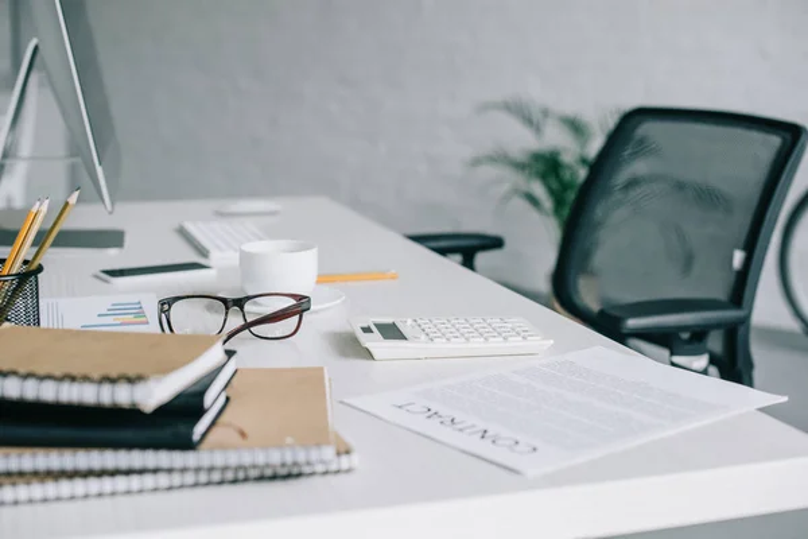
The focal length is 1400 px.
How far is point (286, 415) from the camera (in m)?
1.037
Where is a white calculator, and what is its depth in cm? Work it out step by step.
Position in the image: (447, 336)
Edge pixels: (356, 333), (550, 341)
Span in the image = √((550 − 356)² + (341 − 333)²) = 194 px
True span ≈ 17.4 cm
Distance from the camera = focal length × true span / span in the image = 1400 × 17.4 / 194 = 125.6 cm
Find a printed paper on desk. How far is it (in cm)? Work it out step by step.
Position in the image: (563, 408)
Edge pixels: (345, 400), (781, 396)
Span in the image = √((781 − 345)² + (400 − 396)²) = 436 px
True span ≈ 34.9 cm
Distance from the camera = focal length × true span / span in the image = 1400 × 34.9 / 436 = 112.1 cm
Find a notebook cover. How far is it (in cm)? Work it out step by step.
Position in the image: (275, 410)
Edge pixels: (199, 445), (329, 396)
Span in the image = √((329 − 199)² + (445 − 396)²) = 139 px
True span ≈ 10.3 cm
Distance from the camera = focal length × true span / span in the image = 1400 × 10.3 / 139 = 103.7 cm
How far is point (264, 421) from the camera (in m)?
1.026
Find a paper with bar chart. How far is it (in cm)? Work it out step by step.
Position in the image: (101, 313)
Edge pixels: (39, 311), (156, 313)
Span in the image = √((156 − 39)² + (313 − 311)²) = 117 px
True span ≈ 11.7 cm
Distance from the camera = focal length × true span / span in the image = 1400 × 11.7 / 117 = 140.0 cm
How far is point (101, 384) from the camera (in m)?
0.958
